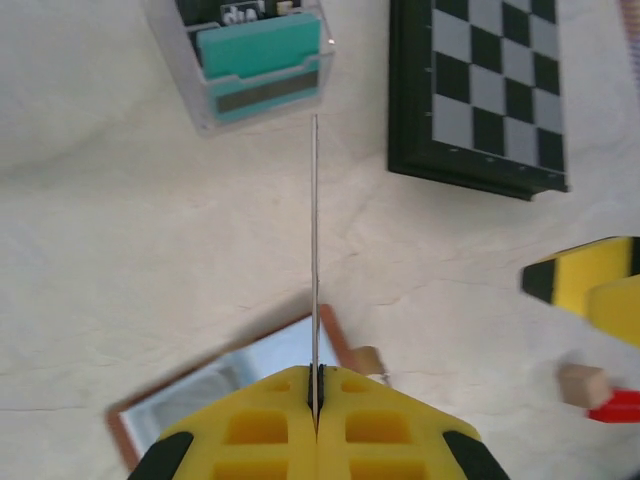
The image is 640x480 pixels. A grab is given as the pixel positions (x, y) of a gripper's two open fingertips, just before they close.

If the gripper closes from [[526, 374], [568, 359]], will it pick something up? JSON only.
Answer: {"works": false, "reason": "finger_hits_object"}

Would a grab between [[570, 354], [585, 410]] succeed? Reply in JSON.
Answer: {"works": true}

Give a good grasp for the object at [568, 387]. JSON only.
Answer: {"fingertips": [[549, 389], [596, 363]]}

